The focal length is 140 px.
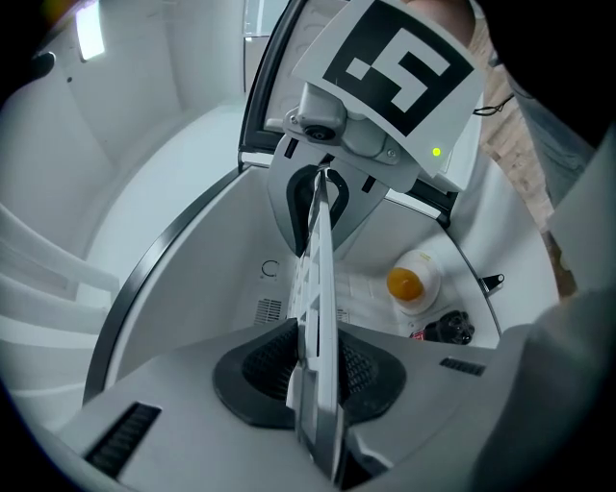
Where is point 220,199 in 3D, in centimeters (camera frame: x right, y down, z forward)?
(-10.8, -5.8, 15.9)

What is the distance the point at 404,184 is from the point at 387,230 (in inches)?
9.74

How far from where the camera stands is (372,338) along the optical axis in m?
0.072

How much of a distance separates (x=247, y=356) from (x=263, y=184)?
0.871 ft

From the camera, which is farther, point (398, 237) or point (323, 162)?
point (398, 237)

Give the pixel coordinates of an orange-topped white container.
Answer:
(411, 283)

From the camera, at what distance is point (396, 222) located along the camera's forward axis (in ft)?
0.950

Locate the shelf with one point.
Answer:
(315, 287)

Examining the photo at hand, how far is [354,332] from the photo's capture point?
8.0cm

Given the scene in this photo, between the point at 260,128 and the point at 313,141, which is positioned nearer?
the point at 313,141

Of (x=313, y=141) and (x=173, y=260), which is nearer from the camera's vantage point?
(x=313, y=141)

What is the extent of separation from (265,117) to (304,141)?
19.2 centimetres

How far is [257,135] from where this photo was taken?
20.0cm

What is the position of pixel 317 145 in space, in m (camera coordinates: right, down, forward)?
(0.005, -0.065, 0.082)

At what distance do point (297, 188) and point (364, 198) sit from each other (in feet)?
0.166

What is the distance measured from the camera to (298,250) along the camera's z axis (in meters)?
0.129

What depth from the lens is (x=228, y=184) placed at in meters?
0.180

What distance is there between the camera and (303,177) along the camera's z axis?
10.2 cm

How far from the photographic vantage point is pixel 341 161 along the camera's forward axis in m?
0.087
